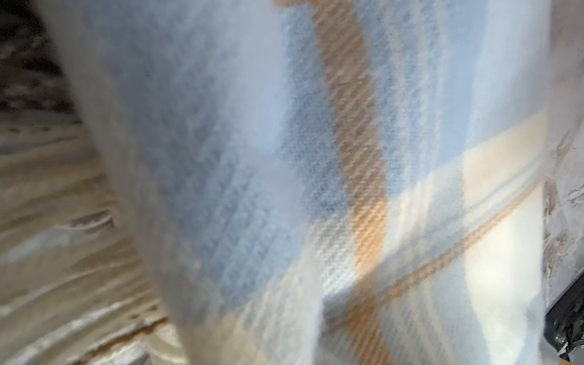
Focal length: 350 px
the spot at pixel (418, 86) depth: 0.10 m
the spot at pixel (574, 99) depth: 0.34 m
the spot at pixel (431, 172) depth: 0.11 m
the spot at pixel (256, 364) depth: 0.07 m
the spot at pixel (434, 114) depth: 0.10 m
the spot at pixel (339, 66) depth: 0.09 m
